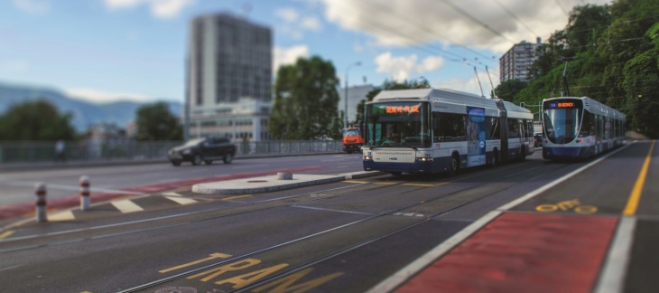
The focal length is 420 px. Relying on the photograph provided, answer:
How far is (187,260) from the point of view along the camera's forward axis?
21.6 ft

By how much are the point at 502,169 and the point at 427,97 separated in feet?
16.4

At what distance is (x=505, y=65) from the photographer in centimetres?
1154

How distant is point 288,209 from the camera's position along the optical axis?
33.1 ft

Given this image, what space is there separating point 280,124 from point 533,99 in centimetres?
1096

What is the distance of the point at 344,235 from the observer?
719 cm

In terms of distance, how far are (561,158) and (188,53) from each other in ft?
45.7

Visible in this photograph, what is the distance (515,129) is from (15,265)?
17.1 m

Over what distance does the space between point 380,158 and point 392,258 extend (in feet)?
27.4

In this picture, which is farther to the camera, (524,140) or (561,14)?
(524,140)

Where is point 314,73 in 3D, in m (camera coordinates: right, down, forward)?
(-0.69, -3.38, 19.66)

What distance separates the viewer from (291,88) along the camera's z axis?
19797 millimetres

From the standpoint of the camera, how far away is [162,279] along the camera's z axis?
5.79 metres

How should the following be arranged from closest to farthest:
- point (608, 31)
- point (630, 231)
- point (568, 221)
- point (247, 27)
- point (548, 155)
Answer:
point (630, 231) → point (568, 221) → point (608, 31) → point (247, 27) → point (548, 155)

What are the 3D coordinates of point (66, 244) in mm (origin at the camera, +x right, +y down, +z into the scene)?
(-5267, 1961, 8453)

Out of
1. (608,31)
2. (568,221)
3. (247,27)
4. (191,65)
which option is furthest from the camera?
(191,65)

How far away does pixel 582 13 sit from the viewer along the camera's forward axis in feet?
30.9

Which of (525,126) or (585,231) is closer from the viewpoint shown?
(585,231)

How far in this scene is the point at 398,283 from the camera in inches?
177

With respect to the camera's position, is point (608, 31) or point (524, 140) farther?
point (524, 140)

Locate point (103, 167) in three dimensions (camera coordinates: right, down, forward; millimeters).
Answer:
(-12408, 1164, 23172)

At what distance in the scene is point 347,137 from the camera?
664 inches

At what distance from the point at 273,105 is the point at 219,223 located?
45.6 feet
